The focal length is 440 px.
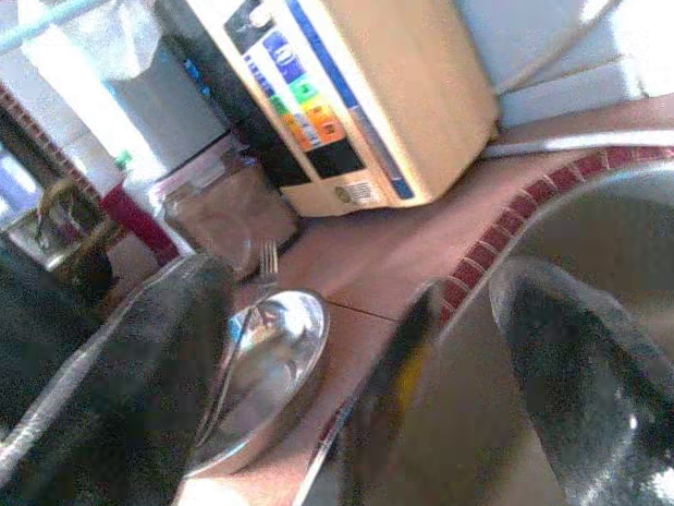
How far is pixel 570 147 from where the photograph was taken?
1.128ft

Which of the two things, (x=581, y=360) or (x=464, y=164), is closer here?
(x=581, y=360)

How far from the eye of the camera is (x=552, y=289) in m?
0.078

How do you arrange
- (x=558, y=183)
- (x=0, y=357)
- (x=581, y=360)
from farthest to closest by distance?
(x=0, y=357) > (x=558, y=183) > (x=581, y=360)

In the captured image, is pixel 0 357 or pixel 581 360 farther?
pixel 0 357

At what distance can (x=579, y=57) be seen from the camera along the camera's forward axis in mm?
361

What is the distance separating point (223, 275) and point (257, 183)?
0.412m

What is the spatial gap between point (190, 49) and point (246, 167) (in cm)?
13.2

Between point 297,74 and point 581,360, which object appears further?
point 297,74

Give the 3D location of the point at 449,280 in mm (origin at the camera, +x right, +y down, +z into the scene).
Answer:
(78, 19, 303)

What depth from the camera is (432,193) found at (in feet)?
1.168

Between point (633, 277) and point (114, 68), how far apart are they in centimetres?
52.2

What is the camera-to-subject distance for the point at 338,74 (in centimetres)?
32.3

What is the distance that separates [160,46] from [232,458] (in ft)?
1.390

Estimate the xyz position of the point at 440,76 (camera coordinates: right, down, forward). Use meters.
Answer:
(0.087, -0.148, 0.359)

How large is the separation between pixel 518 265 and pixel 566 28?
357 mm

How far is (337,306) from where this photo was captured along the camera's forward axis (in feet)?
1.172

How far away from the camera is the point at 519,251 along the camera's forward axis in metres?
0.320

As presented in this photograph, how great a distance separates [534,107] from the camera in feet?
1.365

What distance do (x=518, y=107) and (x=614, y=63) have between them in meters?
0.090

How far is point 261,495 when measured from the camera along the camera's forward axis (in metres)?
0.238

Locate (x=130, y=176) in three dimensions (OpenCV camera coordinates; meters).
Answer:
(-0.274, -0.102, 0.567)

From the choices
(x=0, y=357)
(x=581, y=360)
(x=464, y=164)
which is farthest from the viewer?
(x=0, y=357)
